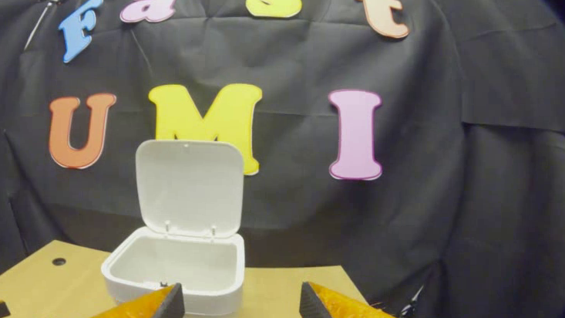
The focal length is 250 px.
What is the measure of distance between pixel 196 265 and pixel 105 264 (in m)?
0.19

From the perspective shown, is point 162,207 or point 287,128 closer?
point 162,207

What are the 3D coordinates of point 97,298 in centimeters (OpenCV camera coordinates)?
(-47.7, 41.5, 40.7)

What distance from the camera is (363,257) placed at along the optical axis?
0.78 meters

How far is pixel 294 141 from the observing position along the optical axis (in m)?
0.72

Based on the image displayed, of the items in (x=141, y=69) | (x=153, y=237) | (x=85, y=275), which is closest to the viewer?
(x=153, y=237)

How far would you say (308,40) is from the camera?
721 millimetres

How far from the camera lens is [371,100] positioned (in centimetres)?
70.6

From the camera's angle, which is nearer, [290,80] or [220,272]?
[220,272]

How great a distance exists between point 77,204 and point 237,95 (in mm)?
708

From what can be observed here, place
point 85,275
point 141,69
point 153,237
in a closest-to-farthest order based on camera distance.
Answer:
point 153,237, point 85,275, point 141,69

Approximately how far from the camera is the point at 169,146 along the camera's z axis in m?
0.38

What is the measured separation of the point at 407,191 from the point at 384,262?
11.71 inches

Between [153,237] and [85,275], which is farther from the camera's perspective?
[85,275]

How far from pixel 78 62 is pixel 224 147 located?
805mm

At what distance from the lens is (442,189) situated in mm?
712

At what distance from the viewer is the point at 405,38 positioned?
69.5 centimetres

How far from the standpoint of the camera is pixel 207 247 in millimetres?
406

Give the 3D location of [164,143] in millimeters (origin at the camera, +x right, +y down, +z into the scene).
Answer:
(-193, -33, 373)

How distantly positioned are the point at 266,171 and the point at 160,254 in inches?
16.05

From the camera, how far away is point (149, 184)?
0.38 metres

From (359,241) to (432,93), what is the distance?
63.3 cm

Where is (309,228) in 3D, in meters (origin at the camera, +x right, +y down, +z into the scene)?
(0.090, 0.243, 0.746)
